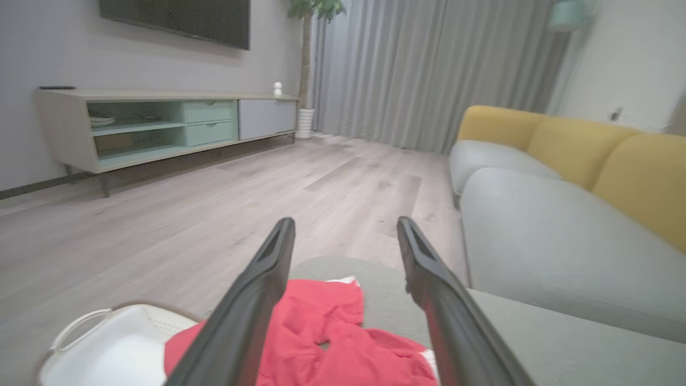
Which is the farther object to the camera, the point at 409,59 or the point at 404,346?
the point at 409,59

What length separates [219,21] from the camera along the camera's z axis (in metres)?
1.920

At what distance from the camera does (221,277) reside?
3.019 ft

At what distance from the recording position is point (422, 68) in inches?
126.76

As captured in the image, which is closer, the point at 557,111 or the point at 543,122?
the point at 543,122

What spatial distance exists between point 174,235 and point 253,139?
4.305ft

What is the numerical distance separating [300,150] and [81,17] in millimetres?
1771

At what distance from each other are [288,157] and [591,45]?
2931mm

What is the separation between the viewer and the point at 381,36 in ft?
10.707

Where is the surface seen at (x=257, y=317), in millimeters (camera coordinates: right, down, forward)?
(-22, 29, 68)

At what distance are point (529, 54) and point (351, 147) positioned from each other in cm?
223.2

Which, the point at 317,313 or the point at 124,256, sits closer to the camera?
the point at 317,313

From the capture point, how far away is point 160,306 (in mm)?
596

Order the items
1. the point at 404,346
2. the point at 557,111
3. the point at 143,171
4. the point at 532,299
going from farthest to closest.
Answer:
the point at 557,111 → the point at 143,171 → the point at 532,299 → the point at 404,346

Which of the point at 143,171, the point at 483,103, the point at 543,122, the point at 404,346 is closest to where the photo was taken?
the point at 404,346

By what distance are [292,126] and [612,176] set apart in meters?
2.537

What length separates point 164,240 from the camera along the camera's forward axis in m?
1.070

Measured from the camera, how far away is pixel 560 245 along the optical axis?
25.77 inches

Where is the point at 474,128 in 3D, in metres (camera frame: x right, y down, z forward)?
(1.275, -0.730, 2.519)

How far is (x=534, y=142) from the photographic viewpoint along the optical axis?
2243 millimetres

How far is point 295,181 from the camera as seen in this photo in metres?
1.866

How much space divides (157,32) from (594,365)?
93.62 inches

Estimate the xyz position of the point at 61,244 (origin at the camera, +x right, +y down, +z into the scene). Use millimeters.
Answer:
(-1083, 154, 960)
